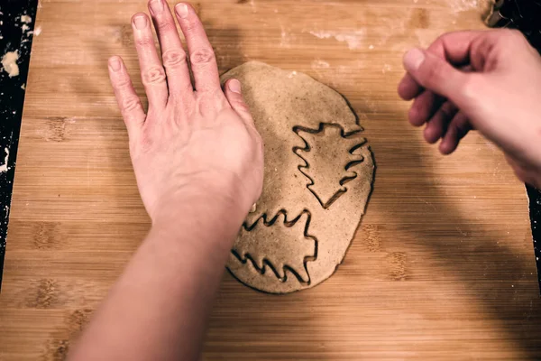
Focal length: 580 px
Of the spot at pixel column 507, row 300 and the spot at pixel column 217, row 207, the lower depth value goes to the spot at pixel column 217, row 207.
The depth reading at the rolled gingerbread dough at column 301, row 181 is 50.0 centimetres.
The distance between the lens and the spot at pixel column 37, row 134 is 51.5 centimetres.
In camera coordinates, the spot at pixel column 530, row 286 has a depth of 50.2 centimetres.
